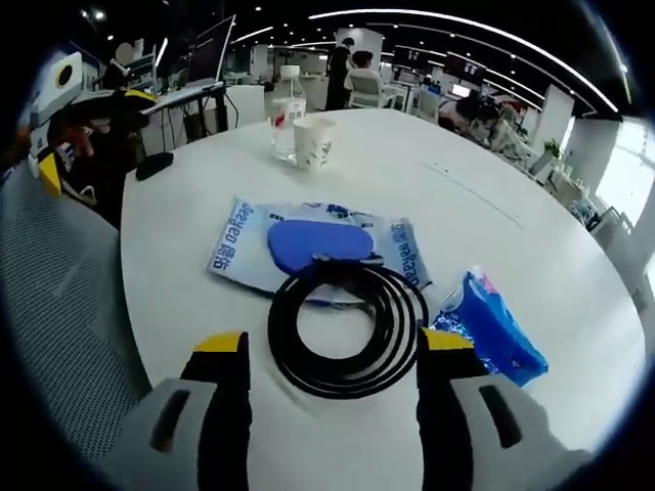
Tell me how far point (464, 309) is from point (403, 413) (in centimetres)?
10.4

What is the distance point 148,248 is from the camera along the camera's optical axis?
0.658 ft

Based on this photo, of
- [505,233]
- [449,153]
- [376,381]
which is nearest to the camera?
[376,381]

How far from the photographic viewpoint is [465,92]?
2086mm

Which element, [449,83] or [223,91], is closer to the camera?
[223,91]

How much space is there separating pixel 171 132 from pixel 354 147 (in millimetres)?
1615

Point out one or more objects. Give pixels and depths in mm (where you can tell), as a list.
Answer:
- blue pouch (496, 327): 136 mm
- paper cup (314, 142): 308 mm
- black cable coil (346, 324)
- flat wipes packet (243, 246): 208 mm
- water bottle (287, 110)
- white bench (491, 220): 314 mm

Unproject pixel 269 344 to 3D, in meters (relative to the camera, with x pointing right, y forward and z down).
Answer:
(-0.047, 0.145, 0.078)

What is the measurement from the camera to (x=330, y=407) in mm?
121

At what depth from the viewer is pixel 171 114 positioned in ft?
3.53

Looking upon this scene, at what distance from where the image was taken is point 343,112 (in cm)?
74.3

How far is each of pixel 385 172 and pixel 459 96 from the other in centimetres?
318.0

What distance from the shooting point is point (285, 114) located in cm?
31.2

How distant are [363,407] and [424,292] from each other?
12.7 centimetres

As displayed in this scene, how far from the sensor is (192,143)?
44.6cm

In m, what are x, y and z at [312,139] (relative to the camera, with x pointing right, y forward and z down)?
(-0.029, 0.305, -0.155)

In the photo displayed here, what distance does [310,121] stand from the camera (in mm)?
324

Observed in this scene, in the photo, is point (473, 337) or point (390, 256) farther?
point (390, 256)
